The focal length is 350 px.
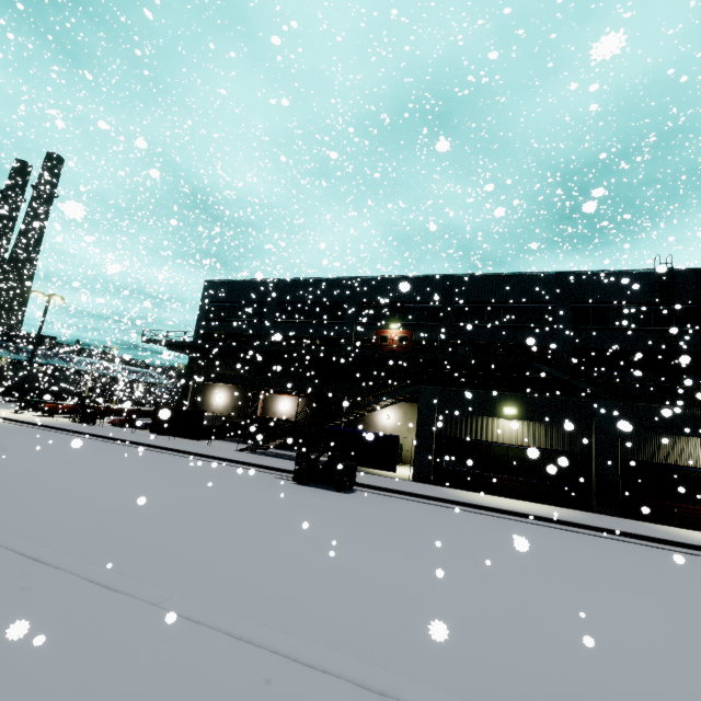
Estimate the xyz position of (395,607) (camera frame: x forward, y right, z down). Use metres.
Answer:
(5.93, 0.77, 4.35)

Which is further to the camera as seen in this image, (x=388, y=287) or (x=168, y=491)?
(x=388, y=287)

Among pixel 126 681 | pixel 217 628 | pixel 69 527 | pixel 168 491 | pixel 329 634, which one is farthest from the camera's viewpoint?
pixel 168 491

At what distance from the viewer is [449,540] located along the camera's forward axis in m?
9.87

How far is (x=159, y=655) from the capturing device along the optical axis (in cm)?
380

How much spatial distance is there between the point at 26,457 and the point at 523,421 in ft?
71.1

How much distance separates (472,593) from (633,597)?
3810 millimetres

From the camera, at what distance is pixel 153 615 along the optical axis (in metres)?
4.50

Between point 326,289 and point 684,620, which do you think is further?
point 326,289

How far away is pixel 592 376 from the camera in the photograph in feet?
77.3

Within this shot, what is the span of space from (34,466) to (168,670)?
13306 millimetres

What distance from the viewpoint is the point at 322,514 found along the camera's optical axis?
432 inches

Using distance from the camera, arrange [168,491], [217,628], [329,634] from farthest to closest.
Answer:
[168,491] > [329,634] > [217,628]

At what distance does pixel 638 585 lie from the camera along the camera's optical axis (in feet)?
26.9

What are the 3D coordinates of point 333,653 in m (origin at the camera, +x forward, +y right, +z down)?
(4.12, -0.20, 3.56)

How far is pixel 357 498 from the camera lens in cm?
1367

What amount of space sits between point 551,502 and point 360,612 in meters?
14.1

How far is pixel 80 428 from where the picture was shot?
23.2 m

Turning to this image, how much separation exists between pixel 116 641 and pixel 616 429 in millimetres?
18734

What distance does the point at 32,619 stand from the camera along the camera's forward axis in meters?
4.14

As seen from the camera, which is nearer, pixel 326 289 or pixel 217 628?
pixel 217 628

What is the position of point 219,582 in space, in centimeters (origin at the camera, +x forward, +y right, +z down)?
(605, -226, 400)

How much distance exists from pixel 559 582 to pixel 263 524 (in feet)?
23.6
